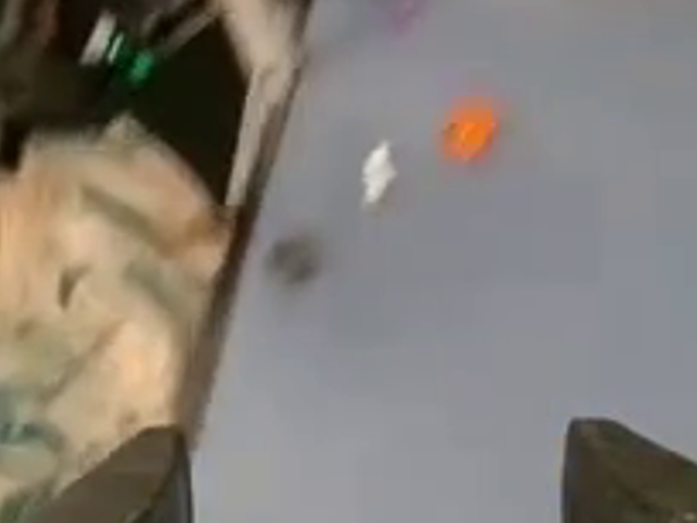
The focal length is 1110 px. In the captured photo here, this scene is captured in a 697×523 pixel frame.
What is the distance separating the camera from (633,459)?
0.10 m

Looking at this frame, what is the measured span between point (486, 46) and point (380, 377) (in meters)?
0.16

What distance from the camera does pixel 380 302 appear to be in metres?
0.45

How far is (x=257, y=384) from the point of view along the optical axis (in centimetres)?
49.2

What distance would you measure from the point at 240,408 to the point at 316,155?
14.1 centimetres

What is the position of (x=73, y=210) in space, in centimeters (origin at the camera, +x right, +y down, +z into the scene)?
(-65.5, -12.0, 261.7)

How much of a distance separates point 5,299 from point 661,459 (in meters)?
2.53

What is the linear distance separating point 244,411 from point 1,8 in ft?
0.74

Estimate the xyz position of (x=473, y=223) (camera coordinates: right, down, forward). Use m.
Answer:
(0.046, -0.014, 0.428)

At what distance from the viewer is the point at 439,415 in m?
0.39

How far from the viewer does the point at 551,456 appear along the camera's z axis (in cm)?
33.4

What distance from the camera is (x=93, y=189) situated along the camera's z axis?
2.65 meters

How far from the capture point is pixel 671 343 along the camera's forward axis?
12.72 inches

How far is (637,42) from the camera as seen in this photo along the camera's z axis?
409 millimetres

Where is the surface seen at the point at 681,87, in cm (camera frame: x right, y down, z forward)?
(10.9, -5.7, 37.7)

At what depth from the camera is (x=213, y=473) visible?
1.575 ft
